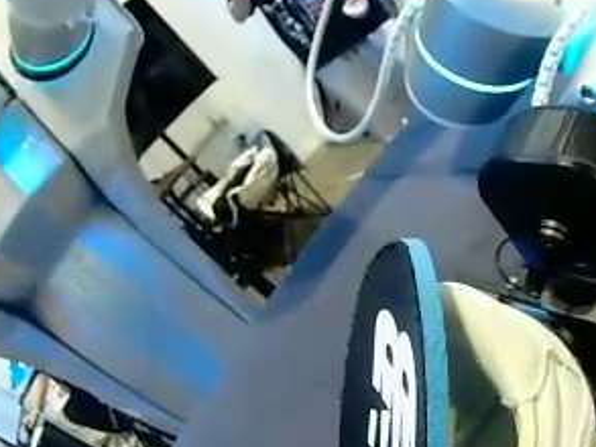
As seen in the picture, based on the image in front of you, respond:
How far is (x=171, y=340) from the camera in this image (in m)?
0.688

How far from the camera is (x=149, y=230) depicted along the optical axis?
2.378ft

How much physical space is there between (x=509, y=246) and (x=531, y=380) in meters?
0.193

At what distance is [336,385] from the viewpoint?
0.294 meters

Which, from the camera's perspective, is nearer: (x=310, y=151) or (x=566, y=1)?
(x=566, y=1)

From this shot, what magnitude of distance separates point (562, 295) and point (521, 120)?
0.074m

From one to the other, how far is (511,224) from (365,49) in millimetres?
1530

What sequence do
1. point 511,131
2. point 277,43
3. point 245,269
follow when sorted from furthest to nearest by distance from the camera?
point 277,43 → point 245,269 → point 511,131

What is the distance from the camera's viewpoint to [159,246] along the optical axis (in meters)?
0.735

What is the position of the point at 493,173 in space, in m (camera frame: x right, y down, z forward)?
(0.066, -0.019, 0.137)

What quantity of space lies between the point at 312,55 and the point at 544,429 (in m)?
0.532

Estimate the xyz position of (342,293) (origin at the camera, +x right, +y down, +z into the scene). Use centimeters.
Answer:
(3.9, 6.1, 36.9)

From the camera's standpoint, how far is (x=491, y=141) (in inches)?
15.19

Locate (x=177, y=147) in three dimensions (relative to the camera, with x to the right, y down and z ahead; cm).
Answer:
(-77.6, -49.5, 263.2)

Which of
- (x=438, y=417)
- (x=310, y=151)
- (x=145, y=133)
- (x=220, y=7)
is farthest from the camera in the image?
(x=310, y=151)

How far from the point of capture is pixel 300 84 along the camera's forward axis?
315.6cm

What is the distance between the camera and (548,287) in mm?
154

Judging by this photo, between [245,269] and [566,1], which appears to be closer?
[566,1]

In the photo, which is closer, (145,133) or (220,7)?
(145,133)

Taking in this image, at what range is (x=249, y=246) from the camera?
2354 mm

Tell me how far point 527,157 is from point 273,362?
0.302 metres

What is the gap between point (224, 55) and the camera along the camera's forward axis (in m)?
2.849

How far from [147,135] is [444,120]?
2.442 metres
